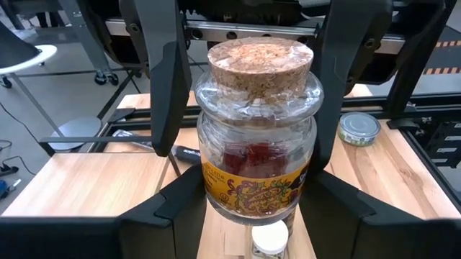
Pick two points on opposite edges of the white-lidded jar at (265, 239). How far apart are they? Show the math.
Physical size ≈ 4.2 cm
Edge pixels: (253, 239), (287, 239)
Apparent size = 287 - 253 = 34 px
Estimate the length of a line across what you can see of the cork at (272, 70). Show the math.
Physical size ≈ 2.7 cm
Edge pixels: (211, 70), (308, 70)
Apparent size = 308 - 211 = 97 px
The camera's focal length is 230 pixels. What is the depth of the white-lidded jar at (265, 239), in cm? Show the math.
Depth = focal length * physical size / apparent size = 230 * 4.2 / 34 = 28.4 cm
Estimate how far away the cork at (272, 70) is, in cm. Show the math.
Depth = focal length * physical size / apparent size = 230 * 2.7 / 97 = 6.4 cm
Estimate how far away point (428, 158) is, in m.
0.489
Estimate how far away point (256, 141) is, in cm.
6.5
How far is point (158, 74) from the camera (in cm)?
10.0
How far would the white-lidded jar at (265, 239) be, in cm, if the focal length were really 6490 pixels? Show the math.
Depth = focal length * physical size / apparent size = 6490 * 4.2 / 34 = 801.7 cm
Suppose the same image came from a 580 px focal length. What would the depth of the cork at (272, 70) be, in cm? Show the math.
Depth = focal length * physical size / apparent size = 580 * 2.7 / 97 = 16.1 cm
